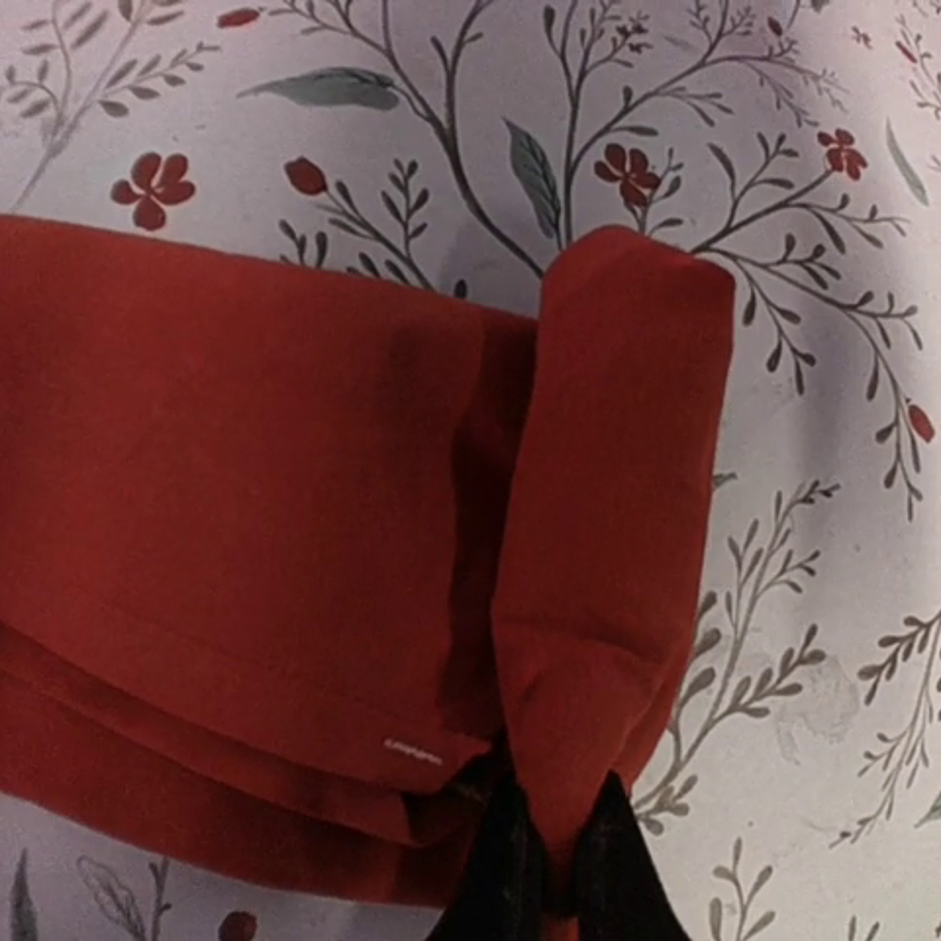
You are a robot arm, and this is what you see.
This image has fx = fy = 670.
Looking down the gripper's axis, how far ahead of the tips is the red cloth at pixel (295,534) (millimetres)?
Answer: Only counting the approach direction, the red cloth at pixel (295,534) is forward of the fingertip plane by 15 millimetres.
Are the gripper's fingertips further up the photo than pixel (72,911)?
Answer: Yes.
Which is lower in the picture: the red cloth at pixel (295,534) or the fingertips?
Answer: The fingertips are lower in the picture.
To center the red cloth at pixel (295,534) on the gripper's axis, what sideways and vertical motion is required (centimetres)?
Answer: Aligning the claw with the red cloth at pixel (295,534) in the end effector's frame takes 3.8 centimetres left and 3.9 centimetres up.
